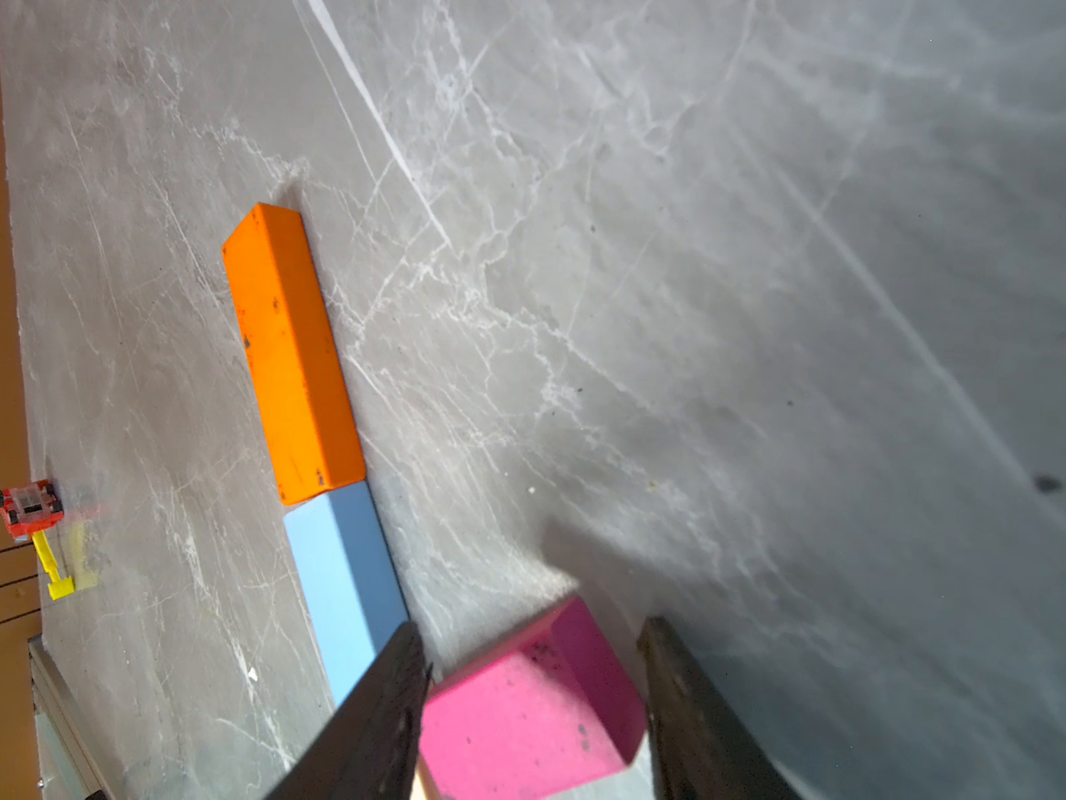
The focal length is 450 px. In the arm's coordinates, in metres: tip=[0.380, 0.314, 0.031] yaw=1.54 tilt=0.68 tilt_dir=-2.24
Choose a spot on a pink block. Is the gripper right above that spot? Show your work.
Pink block: pixel (533, 723)
Going straight down, the gripper lands at: (542, 642)
Offset right in the picture ≈ -0.002 m
Offset up in the picture ≈ -0.018 m
Picture right, in the arm's axes = (cos(yaw), sin(yaw)) = (cos(1.54), sin(1.54)) = (0.031, 1.000)
Picture up, in the arm's axes = (-sin(yaw), cos(yaw)) = (-1.000, 0.031)
Move = offset right × picture right + offset up × picture up = -0.002 × (0.031, 1.000) + (-0.018) × (-1.000, 0.031) = (0.018, -0.003) m
Goal = tip + move = (0.380, 0.314) + (0.018, -0.003) = (0.398, 0.311) m
Length of the move = √(0.018² + (-0.003)²) = 0.018 m
Lined up (within 0.02 m)? 0.018 < 0.02, so yes
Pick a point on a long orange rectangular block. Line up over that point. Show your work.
Long orange rectangular block: pixel (306, 415)
Going straight down, the gripper lands at: (542, 642)
Offset right in the picture ≈ -0.085 m
Offset up in the picture ≈ 0.039 m
Picture right, in the arm's axes = (cos(yaw), sin(yaw)) = (cos(1.54), sin(1.54)) = (0.031, 1.000)
Picture up, in the arm's axes = (-sin(yaw), cos(yaw)) = (-1.000, 0.031)
Move = offset right × picture right + offset up × picture up = -0.085 × (0.031, 1.000) + 0.039 × (-1.000, 0.031) = (-0.042, -0.084) m
Goal = tip + move = (0.380, 0.314) + (-0.042, -0.084) = (0.338, 0.230) m
Length of the move = √((-0.042)² + (-0.084)²) = 0.094 m
Lined up before moving (within 0.02 m)? 0.094 ≥ 0.02, so no
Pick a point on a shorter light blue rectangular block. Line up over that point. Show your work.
Shorter light blue rectangular block: pixel (351, 590)
Going straight down, the gripper lands at: (542, 642)
Offset right in the picture ≈ -0.066 m
Offset up in the picture ≈ -0.007 m (measured parallel to the ground, though from here the point appears above the landing spot)
Picture right, in the arm's axes = (cos(yaw), sin(yaw)) = (cos(1.54), sin(1.54)) = (0.031, 1.000)
Picture up, in the arm's axes = (-sin(yaw), cos(yaw)) = (-1.000, 0.031)
Move = offset right × picture right + offset up × picture up = -0.066 × (0.031, 1.000) + (-0.007) × (-1.000, 0.031) = (0.005, -0.066) m
Goal = tip + move = (0.380, 0.314) + (0.005, -0.066) = (0.385, 0.248) m
Length of the move = √(0.005² + (-0.066)²) = 0.066 m
Lined up before moving (within 0.02 m)? 0.066 ≥ 0.02, so no
